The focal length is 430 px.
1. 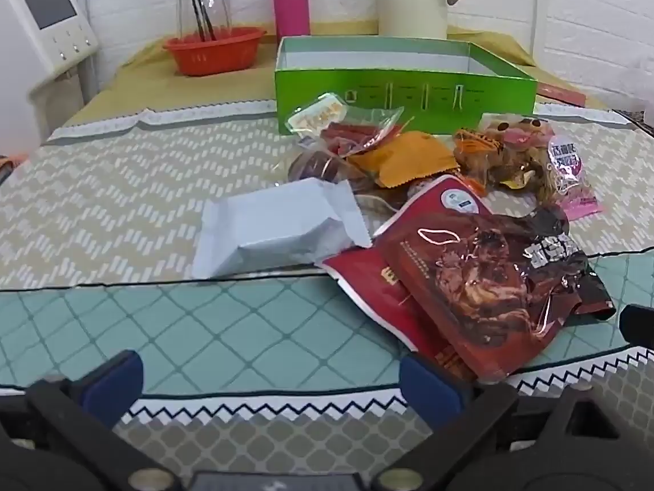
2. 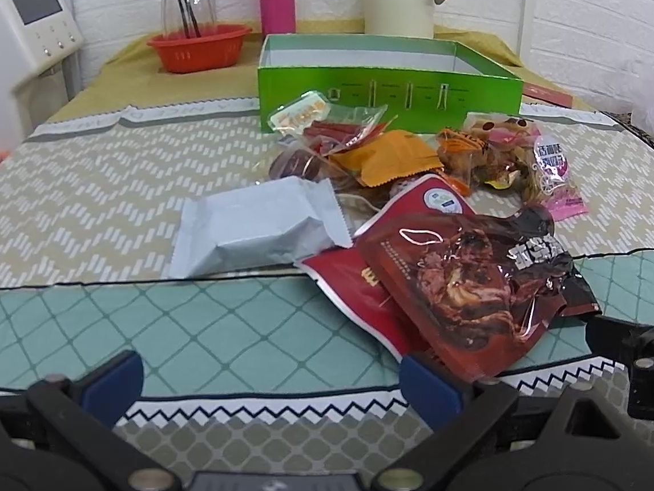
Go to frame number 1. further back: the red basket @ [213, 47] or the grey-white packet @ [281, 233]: red basket
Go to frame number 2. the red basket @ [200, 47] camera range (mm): 612
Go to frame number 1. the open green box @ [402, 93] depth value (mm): 381
